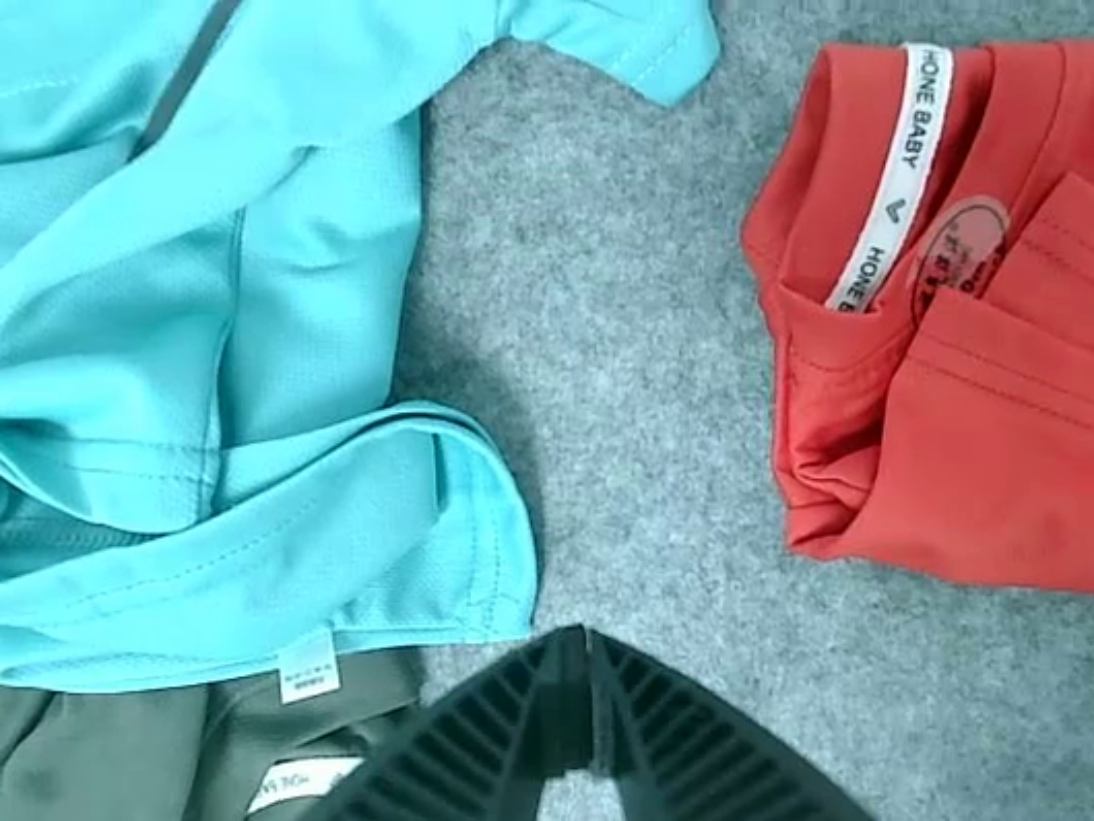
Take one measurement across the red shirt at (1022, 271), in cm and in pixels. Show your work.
Real size ≈ 13.0 cm
Endpoints: (1022, 44), (1022, 586)
Apparent size = 586 - 44 = 542 px
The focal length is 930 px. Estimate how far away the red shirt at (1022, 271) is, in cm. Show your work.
Distance = focal length * real size / apparent size = 930 * 13.0 / 542 = 22.3 cm
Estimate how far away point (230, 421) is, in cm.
20.6
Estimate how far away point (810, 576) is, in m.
0.254
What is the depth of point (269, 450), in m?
0.202
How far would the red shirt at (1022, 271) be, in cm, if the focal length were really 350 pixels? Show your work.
Distance = focal length * real size / apparent size = 350 * 13.0 / 542 = 8.4 cm
